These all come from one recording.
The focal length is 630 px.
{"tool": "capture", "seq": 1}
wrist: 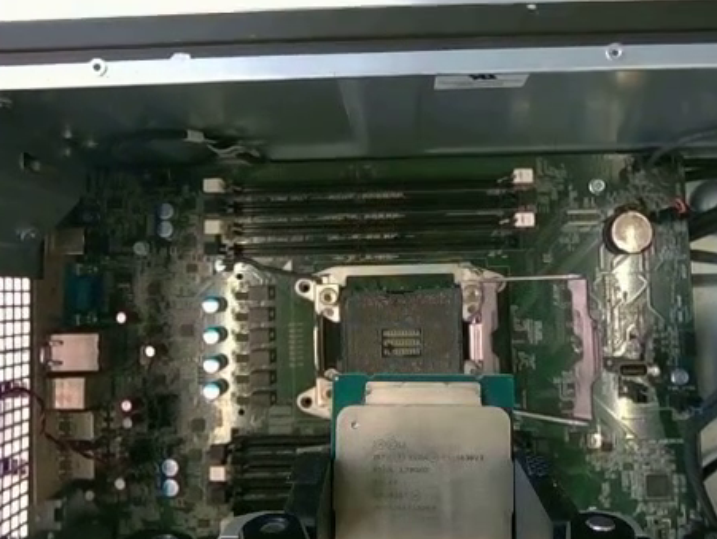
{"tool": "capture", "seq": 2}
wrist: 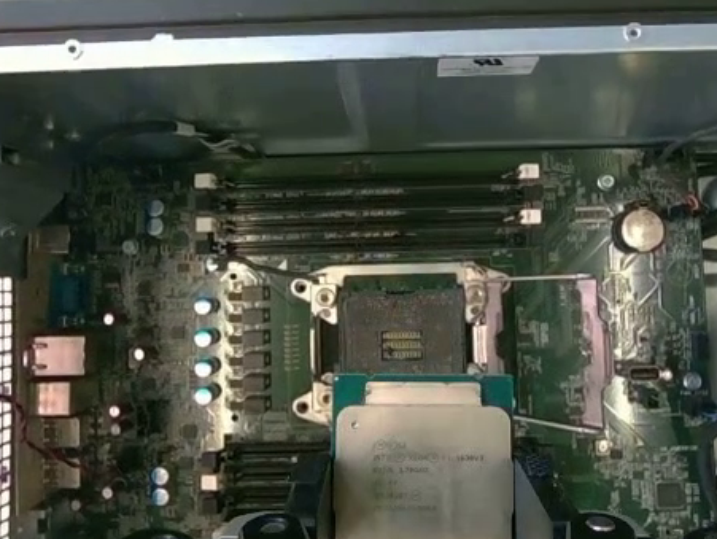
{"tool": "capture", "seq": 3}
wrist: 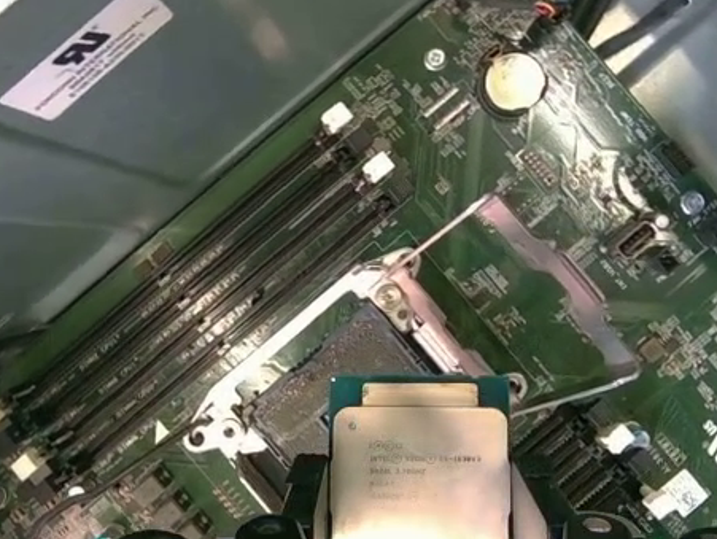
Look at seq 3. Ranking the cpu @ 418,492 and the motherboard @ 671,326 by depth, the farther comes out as the motherboard.
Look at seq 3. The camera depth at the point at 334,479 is 15.6 cm.
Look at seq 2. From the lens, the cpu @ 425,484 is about 15.4 cm away.
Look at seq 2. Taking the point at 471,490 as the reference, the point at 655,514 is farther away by 13.7 cm.
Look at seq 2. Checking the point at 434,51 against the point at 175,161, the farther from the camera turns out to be the point at 175,161.
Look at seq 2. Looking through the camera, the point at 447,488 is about 15.3 cm away.
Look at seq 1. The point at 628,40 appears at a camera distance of 16.1 cm.
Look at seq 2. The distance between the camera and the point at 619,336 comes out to 29.2 cm.
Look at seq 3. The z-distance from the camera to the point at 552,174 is 21.3 cm.
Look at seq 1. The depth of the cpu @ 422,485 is 15.4 cm.
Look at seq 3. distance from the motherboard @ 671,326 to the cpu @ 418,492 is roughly 11.5 cm
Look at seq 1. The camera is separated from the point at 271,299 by 31.3 cm.
